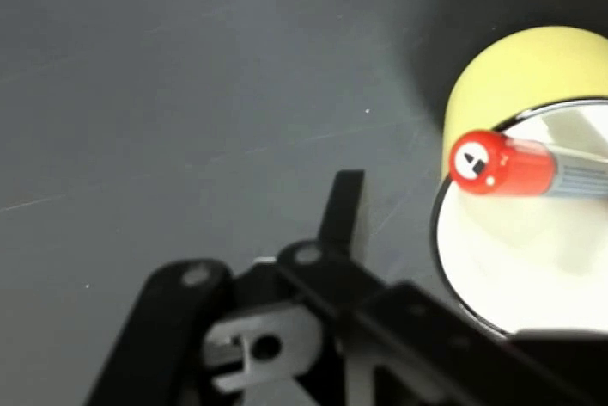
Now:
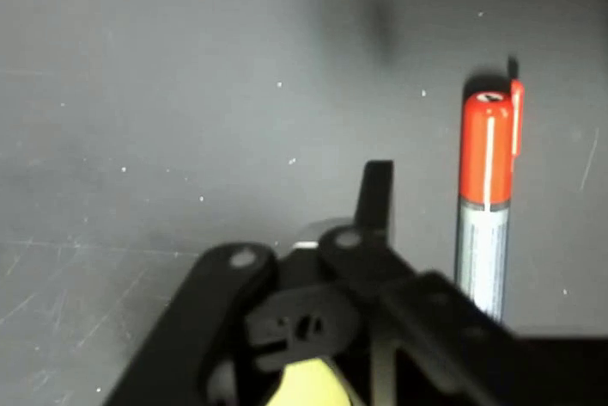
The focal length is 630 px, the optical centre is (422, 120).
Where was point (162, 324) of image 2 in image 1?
on the gripper
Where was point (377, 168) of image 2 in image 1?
on the gripper
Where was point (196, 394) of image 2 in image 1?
on the gripper
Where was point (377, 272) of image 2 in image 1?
on the gripper
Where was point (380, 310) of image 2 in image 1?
on the gripper
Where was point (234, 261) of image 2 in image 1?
on the gripper
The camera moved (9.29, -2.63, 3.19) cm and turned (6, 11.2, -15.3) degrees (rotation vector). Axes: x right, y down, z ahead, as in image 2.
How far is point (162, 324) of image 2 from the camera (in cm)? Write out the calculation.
In image 1: it moves with the camera, so can't triangulate
Estimated depth ≈ 9.5 cm
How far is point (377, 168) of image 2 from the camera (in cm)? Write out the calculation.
In image 1: it moves with the camera, so can't triangulate
Estimated depth ≈ 15.2 cm
